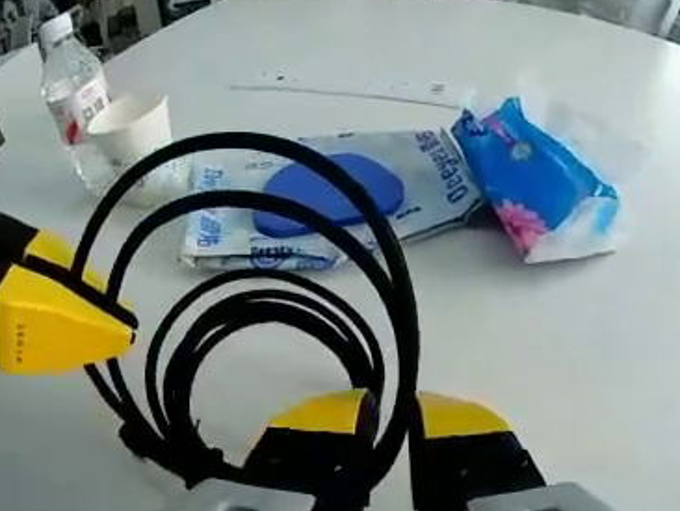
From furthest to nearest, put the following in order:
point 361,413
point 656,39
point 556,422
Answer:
point 656,39
point 556,422
point 361,413

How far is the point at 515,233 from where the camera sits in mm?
234

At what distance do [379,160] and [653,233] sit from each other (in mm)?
246

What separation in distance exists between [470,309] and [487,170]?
0.333ft

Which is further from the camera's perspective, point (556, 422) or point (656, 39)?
point (656, 39)

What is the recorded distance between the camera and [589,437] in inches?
6.74

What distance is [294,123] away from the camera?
1.309ft

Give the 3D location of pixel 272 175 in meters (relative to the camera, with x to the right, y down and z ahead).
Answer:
(-0.057, -0.066, 0.322)

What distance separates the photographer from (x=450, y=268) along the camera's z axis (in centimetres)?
25.9

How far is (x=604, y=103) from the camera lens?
1.307 feet

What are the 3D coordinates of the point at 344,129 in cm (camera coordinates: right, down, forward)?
(0.4, -12.7, 38.4)

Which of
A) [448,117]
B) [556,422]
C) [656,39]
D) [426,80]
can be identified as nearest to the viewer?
[556,422]

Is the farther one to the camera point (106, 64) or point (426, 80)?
point (106, 64)

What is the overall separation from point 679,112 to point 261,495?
25.45 inches

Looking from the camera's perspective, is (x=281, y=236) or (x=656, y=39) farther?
(x=656, y=39)

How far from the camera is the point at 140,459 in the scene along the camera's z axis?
7.45 inches

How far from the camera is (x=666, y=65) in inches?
20.16

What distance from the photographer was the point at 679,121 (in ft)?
1.21

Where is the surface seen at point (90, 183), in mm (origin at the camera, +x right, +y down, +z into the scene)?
(-254, -66, 335)

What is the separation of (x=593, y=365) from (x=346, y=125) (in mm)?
314

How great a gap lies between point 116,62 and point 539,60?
824 mm

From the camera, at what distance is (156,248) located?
29.8cm

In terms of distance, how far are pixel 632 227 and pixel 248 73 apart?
0.51 m
